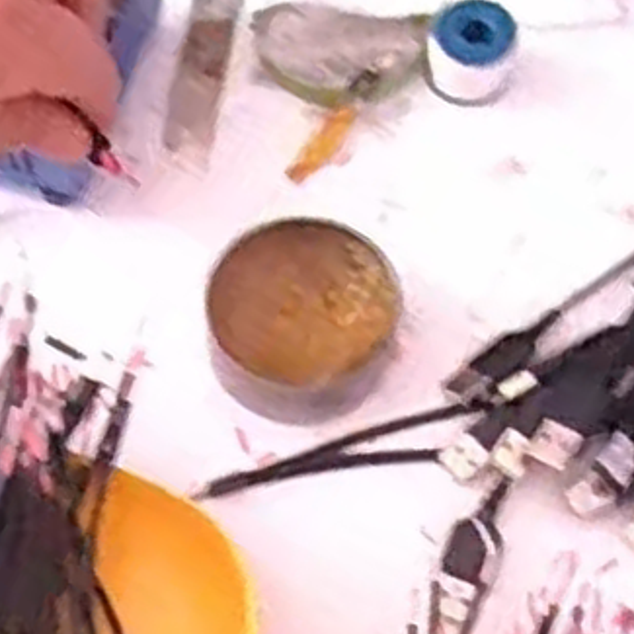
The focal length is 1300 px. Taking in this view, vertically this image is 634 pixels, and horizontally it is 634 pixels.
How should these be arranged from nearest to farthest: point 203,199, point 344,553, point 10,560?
1. point 10,560
2. point 344,553
3. point 203,199

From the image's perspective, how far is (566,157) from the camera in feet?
1.569

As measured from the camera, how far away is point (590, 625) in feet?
1.187

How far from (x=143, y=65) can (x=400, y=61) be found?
9.6cm

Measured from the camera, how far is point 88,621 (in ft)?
1.221

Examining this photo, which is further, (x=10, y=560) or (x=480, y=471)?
(x=480, y=471)

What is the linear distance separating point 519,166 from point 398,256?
59 millimetres

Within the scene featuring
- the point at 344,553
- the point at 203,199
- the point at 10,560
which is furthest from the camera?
the point at 203,199

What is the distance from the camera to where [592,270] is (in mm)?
456

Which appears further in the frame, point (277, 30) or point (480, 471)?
point (277, 30)

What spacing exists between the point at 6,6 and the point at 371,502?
199 millimetres

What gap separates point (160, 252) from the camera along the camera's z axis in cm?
45.8

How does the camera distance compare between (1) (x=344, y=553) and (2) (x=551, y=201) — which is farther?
(2) (x=551, y=201)

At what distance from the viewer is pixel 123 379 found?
1.265 ft

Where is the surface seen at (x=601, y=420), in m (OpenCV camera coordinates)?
(0.088, 0.032, 0.407)

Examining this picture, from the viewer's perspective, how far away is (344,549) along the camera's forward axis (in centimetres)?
41.0

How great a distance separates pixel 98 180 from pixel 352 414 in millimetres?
125

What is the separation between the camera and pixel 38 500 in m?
0.373

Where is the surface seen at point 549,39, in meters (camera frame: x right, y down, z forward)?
(0.086, -0.103, 0.498)

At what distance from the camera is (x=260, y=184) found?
0.473m

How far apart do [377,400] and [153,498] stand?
8.1 centimetres

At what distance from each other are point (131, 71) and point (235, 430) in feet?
0.478

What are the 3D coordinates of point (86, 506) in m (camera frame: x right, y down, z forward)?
(-0.068, 0.056, 0.380)
